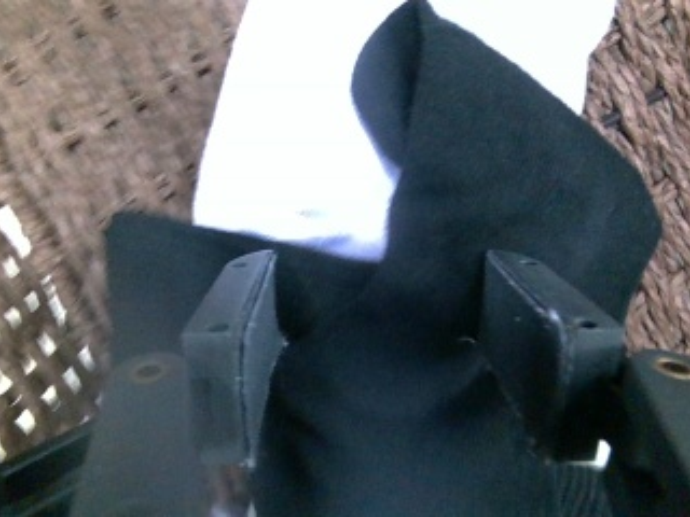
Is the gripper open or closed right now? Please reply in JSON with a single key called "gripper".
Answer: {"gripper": "open"}
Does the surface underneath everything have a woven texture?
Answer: Yes, the brown surface underneath is woven, like wicker.
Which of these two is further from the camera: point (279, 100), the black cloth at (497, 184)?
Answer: point (279, 100)
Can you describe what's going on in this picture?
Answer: Two dark gripper jaws are positioned over a piece of black fabric with a folded-over upper part. Something bright white, which looks like another piece of cloth, lies partly beneath it. Both rest on a brown, wicker-like woven surface with light showing through some gaps on the left.
